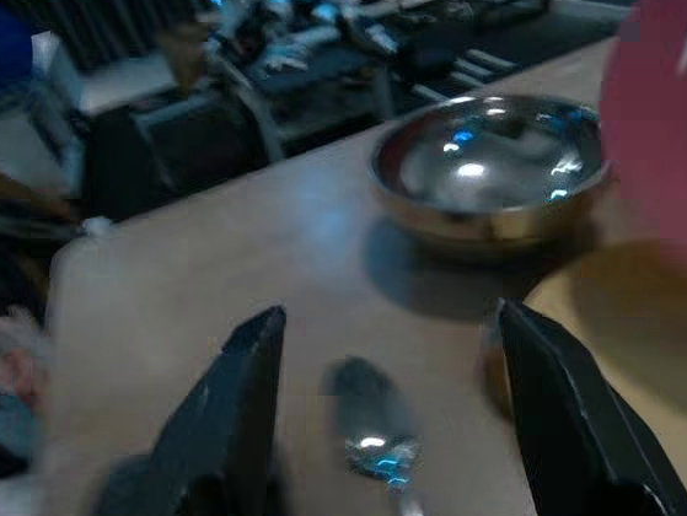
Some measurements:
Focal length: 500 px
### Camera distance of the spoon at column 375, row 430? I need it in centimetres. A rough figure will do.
24

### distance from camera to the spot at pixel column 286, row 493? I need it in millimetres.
222

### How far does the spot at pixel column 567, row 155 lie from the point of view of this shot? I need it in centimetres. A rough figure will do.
32

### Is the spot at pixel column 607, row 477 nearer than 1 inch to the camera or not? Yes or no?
no

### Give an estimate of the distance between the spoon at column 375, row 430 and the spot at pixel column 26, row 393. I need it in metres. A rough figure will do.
1.20

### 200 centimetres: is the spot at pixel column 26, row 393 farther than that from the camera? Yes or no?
no

